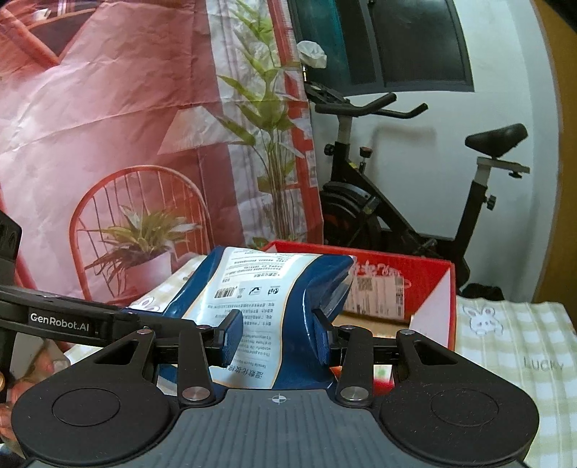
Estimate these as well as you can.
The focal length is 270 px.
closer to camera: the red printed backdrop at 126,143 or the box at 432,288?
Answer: The box.
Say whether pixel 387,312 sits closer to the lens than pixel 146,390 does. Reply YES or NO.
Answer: NO.
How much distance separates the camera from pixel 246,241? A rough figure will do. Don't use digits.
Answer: Ninety-one centimetres.
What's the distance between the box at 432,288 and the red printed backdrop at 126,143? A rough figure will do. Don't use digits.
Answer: Seventy-two centimetres.
